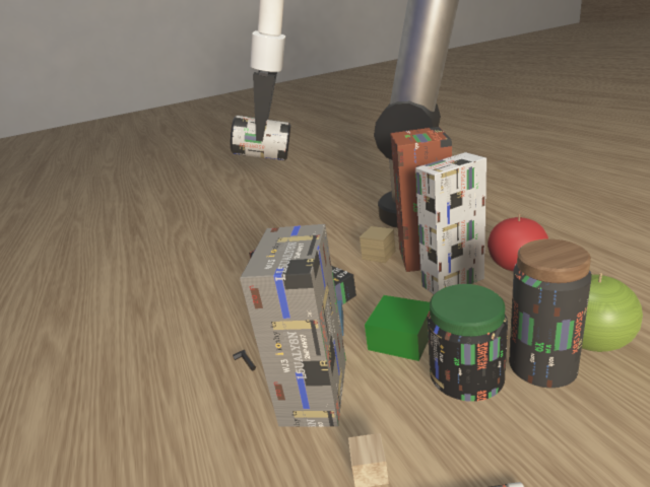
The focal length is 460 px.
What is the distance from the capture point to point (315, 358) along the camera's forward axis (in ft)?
1.353

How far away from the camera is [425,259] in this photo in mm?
618

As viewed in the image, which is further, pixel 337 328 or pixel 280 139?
pixel 280 139

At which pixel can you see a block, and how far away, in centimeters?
(398,328), 51.4 centimeters

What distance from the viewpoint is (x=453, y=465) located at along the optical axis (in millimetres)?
397

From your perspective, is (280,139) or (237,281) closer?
(237,281)

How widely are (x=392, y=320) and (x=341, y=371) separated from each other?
8.5 centimetres

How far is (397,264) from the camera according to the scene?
0.715 metres

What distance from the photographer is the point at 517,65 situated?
2.307 metres

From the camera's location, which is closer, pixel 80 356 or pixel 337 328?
pixel 337 328

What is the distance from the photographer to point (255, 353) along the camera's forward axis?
56.9cm

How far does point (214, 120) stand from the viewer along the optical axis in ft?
6.955

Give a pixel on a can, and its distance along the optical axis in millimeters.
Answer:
(258,148), 866 millimeters

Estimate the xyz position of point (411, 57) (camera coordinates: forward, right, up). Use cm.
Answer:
(70.9, 13.5, 29.0)

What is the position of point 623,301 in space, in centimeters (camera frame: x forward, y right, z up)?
(45.2, 29.6, -5.8)

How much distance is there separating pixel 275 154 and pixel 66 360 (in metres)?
0.492

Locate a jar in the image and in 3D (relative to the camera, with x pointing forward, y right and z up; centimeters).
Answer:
(467,342), at (41.8, 13.1, -9.1)

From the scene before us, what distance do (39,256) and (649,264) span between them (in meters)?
1.090

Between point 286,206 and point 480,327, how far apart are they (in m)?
0.654

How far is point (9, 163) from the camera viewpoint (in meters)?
1.878
